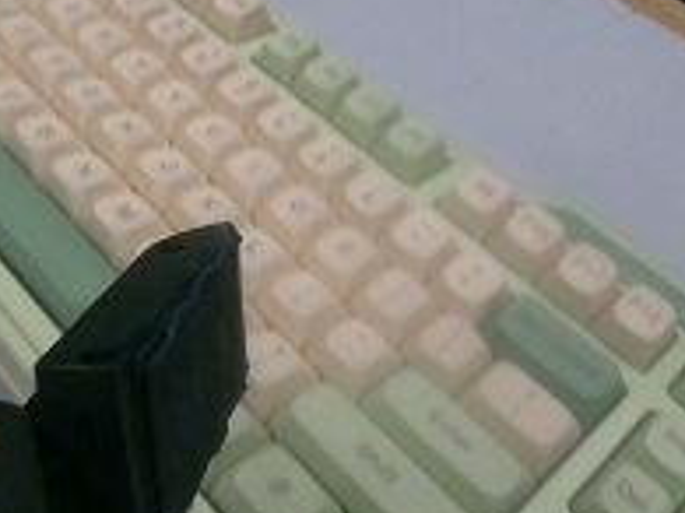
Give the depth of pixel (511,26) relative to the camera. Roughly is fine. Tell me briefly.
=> 38cm from the camera.
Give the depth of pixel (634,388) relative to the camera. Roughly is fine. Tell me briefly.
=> 19cm from the camera.
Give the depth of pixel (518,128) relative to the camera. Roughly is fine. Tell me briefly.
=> 32cm from the camera.
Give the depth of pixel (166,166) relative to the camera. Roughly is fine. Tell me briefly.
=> 22cm from the camera.
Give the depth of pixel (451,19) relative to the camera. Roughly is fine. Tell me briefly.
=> 37cm from the camera.
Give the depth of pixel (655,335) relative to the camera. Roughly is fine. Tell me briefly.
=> 19cm from the camera.
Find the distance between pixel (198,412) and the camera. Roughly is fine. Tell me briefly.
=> I'd estimate 8cm.
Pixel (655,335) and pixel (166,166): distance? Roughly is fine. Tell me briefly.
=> About 14cm apart.
